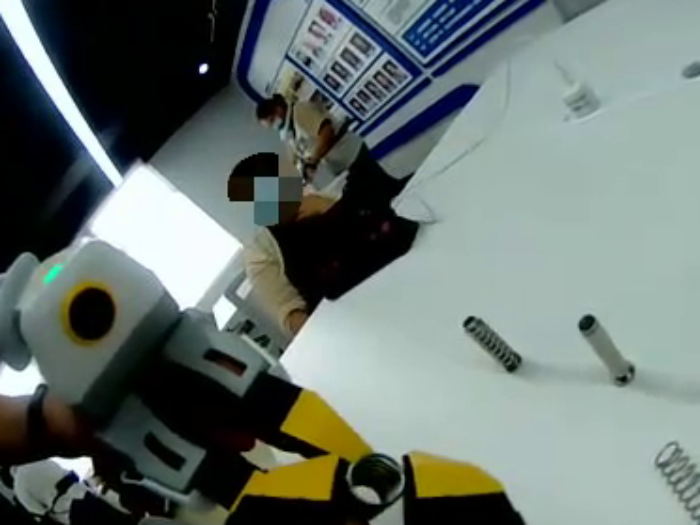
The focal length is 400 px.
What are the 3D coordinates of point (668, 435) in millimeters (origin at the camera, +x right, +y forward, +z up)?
(162, 139, -89)

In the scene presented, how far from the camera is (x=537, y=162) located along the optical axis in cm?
46.3

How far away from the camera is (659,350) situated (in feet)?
0.58

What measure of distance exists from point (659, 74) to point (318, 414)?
0.52 meters

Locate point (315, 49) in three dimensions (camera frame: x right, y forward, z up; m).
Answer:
(-0.343, 3.244, 1.944)

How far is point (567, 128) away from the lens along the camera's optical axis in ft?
1.48

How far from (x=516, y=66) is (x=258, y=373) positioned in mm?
1039

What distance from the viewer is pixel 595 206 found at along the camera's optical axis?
314 millimetres

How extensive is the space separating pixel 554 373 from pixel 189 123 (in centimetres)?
500.8

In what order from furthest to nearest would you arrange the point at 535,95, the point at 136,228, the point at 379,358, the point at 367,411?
the point at 136,228
the point at 535,95
the point at 379,358
the point at 367,411

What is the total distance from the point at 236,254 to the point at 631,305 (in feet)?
14.48

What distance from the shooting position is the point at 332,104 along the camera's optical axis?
12.540 ft

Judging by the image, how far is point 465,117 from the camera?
92.0cm

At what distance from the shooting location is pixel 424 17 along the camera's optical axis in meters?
2.31

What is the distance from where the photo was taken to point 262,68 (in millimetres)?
3988

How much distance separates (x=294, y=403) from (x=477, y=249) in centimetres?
35.5

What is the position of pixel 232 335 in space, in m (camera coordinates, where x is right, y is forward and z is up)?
(-0.055, 0.175, -0.034)

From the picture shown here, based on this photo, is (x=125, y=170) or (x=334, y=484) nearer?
(x=334, y=484)

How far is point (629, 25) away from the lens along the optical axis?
48.4cm

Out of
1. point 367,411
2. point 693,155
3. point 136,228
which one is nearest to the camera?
point 693,155

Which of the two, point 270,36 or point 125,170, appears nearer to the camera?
point 270,36

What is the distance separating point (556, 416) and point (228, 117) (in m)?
5.07

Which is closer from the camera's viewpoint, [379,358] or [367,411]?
[367,411]
